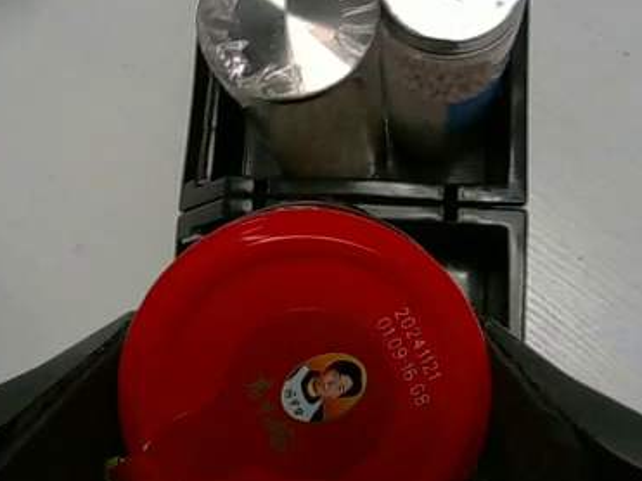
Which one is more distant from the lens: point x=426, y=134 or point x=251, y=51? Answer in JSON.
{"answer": "point x=426, y=134"}
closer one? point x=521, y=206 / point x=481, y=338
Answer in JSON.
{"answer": "point x=481, y=338"}
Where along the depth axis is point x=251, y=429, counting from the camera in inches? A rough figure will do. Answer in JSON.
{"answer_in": 4}
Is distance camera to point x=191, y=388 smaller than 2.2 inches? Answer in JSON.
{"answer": false}
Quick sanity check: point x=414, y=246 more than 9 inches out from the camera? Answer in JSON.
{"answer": false}
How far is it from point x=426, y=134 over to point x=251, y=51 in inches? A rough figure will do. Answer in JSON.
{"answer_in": 5}
